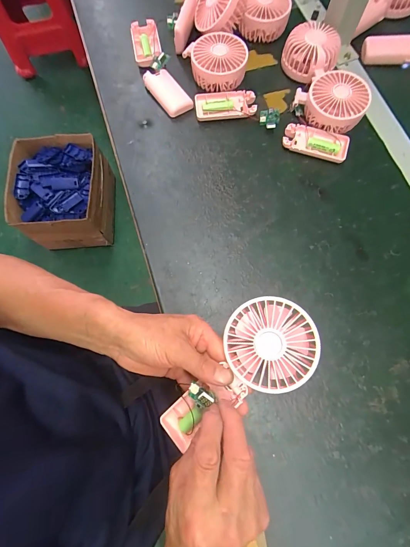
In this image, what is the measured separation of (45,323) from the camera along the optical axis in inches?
12.47

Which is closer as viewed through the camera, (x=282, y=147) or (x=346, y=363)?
(x=346, y=363)

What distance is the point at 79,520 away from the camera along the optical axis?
0.881 feet

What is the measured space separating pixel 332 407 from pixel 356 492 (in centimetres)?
8.5

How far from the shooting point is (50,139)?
3.274ft

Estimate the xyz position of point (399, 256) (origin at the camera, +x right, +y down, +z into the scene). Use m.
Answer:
(0.265, -0.023, 0.375)

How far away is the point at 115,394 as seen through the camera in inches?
14.05

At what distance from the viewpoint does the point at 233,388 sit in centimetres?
27.6

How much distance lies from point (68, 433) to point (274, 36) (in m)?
0.668

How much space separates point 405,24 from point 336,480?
2.640ft

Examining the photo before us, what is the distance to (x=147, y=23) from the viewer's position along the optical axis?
0.475 metres

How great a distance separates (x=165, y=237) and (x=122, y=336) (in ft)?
0.529

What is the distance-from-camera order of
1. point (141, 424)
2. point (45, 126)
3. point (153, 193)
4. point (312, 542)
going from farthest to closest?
point (45, 126) > point (153, 193) > point (141, 424) > point (312, 542)

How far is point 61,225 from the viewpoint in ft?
3.024

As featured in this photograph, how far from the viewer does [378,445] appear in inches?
12.25

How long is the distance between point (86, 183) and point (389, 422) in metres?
1.052

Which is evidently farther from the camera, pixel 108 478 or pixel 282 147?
pixel 282 147

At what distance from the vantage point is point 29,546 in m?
0.212

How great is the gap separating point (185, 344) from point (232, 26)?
1.709 ft

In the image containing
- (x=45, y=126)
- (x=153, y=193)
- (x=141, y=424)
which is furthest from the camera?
(x=45, y=126)

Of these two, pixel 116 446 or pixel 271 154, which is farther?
pixel 271 154

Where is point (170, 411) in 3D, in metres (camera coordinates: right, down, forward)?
(-0.037, 0.146, 0.293)

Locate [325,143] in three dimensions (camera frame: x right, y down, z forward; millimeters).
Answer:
(182, -196, 416)
